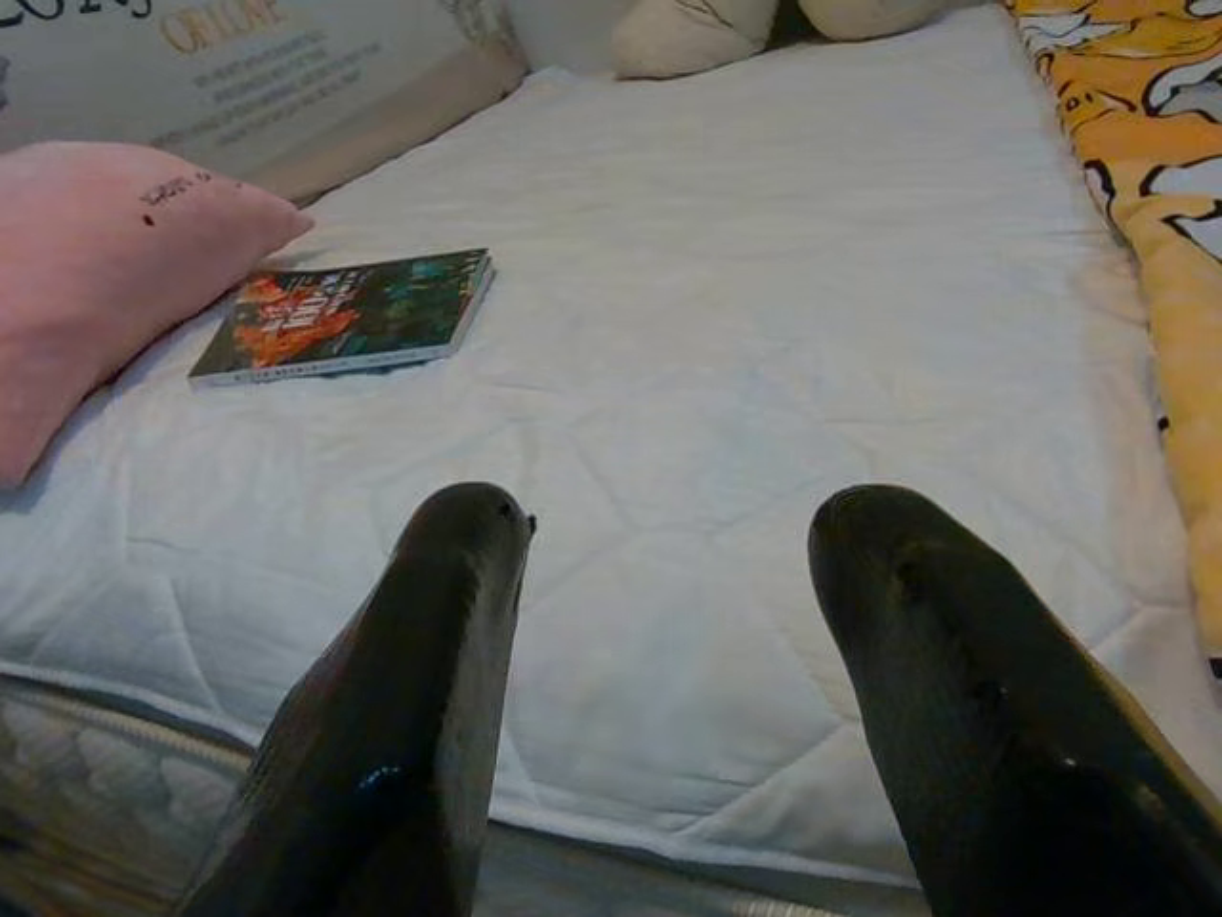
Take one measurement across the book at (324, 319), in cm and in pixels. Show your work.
True size ≈ 19.8 cm
Edge pixels: (215, 331), (476, 304)
Size in pixels = √((476 − 215)² + (331 − 304)²) = 262 px
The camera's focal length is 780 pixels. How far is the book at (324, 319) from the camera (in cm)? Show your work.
Depth = focal length × true size ÷ size in pixels = 780 × 19.8 ÷ 262 = 58.9 cm
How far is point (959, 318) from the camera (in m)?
0.428
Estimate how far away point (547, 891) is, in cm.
35.2
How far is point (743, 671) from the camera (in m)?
0.298
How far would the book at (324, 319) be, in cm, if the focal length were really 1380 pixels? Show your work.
Depth = focal length × true size ÷ size in pixels = 1380 × 19.8 ÷ 262 = 104.3 cm
